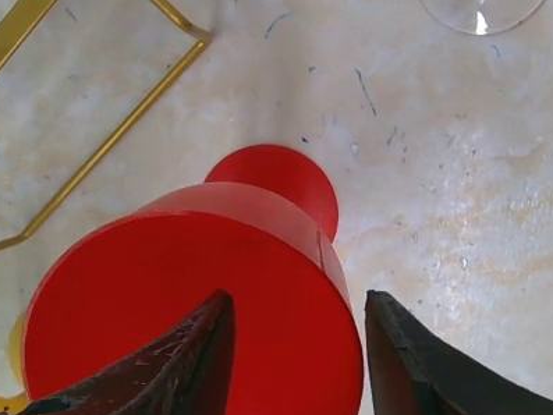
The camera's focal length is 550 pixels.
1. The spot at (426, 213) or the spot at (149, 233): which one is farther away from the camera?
The spot at (426, 213).
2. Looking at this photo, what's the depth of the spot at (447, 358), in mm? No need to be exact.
93 mm.
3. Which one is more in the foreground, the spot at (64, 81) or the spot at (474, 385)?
The spot at (474, 385).
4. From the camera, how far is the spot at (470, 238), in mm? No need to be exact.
281 mm.
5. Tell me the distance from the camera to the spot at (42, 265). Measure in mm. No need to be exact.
313 mm.
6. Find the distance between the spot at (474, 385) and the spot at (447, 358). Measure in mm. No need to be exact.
13 mm.
